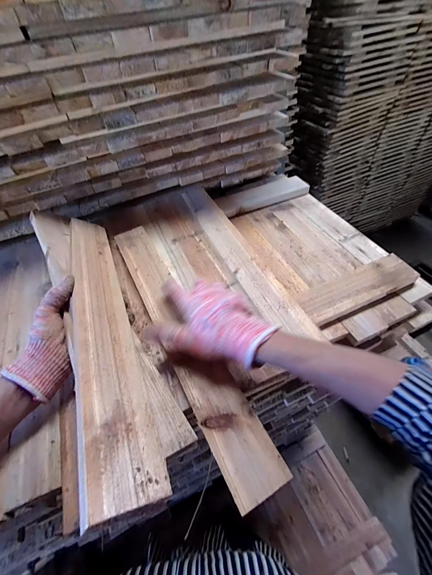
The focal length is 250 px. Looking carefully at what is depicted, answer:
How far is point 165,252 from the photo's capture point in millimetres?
504

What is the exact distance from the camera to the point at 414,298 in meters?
0.44

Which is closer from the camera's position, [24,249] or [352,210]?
[24,249]

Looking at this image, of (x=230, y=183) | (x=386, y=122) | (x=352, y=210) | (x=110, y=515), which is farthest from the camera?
(x=352, y=210)

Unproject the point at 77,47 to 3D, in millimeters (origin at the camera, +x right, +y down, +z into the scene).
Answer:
(-225, -391, 414)

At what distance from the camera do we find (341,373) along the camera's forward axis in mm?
251

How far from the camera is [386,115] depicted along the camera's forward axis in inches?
74.29

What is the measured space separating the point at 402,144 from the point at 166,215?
2.58 metres

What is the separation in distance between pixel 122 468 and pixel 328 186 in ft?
7.93

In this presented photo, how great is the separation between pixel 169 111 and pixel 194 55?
103mm

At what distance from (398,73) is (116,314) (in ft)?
7.85

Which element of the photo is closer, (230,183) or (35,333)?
(35,333)

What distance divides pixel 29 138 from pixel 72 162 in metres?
0.07

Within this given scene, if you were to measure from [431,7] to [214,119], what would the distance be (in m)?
2.06

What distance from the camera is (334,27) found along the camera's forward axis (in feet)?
4.85

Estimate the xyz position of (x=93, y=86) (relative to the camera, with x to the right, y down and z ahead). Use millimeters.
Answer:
(-216, -356, 450)

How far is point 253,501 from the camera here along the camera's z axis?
24.7 centimetres

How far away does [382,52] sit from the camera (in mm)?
1543

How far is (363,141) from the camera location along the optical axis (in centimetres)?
197.4

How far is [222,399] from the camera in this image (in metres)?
0.31

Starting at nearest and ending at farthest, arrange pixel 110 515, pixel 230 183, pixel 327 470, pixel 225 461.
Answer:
pixel 110 515, pixel 225 461, pixel 230 183, pixel 327 470

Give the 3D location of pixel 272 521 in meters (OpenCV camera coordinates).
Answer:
(0.241, 1.002, 1.088)

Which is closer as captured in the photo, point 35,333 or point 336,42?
point 35,333
